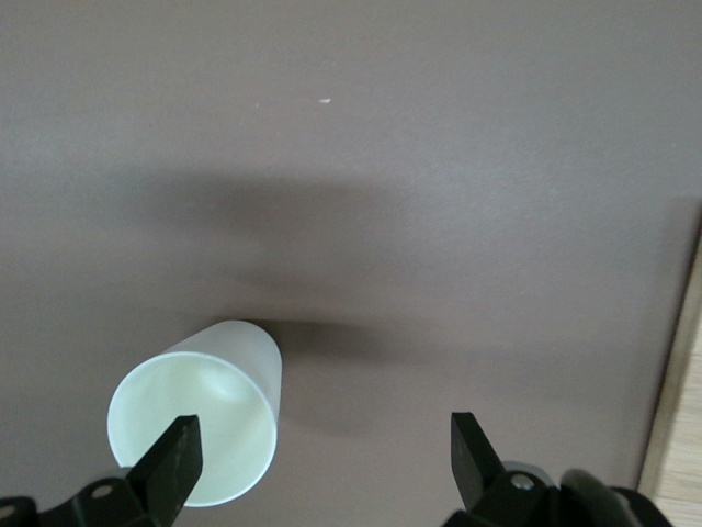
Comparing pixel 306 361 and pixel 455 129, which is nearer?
pixel 455 129

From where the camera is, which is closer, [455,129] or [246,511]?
[455,129]

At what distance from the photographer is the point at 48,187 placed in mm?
252

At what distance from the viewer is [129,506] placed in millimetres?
97

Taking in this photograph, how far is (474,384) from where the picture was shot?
26.3 cm

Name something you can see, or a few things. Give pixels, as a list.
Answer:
- cup (238, 432)

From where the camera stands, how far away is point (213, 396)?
10.31 inches

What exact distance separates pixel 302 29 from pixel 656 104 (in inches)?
7.92

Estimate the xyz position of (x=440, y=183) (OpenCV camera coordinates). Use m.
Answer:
(0.050, -0.047, 0.244)

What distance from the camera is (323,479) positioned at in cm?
27.6

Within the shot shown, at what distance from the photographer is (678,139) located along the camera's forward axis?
0.236 metres

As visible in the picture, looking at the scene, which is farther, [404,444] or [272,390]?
[404,444]

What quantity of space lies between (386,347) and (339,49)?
0.174 meters

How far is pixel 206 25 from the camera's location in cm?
23.5

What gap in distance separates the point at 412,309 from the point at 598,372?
0.122 metres

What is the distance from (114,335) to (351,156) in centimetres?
18.5

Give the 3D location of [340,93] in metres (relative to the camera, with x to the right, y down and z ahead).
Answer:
(-0.007, -0.096, 0.238)

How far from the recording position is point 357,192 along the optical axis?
9.71 inches
